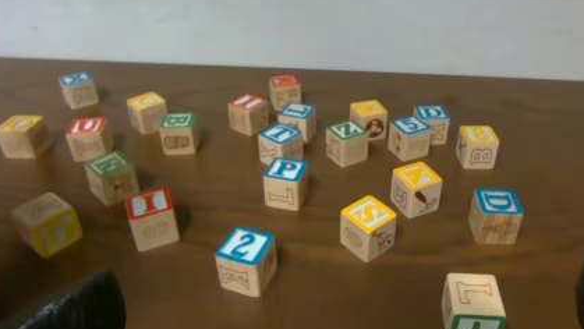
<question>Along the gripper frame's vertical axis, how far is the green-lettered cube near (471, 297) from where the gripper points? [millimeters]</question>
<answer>115 mm down</answer>
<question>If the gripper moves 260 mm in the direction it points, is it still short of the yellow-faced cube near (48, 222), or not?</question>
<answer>no</answer>
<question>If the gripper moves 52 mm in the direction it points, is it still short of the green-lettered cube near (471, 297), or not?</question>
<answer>yes</answer>
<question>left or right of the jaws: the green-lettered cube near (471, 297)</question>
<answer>right</answer>
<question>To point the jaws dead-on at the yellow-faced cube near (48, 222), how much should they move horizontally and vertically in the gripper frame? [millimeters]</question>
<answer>206 mm left / 108 mm down</answer>
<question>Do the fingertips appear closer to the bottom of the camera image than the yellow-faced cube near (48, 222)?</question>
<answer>yes</answer>
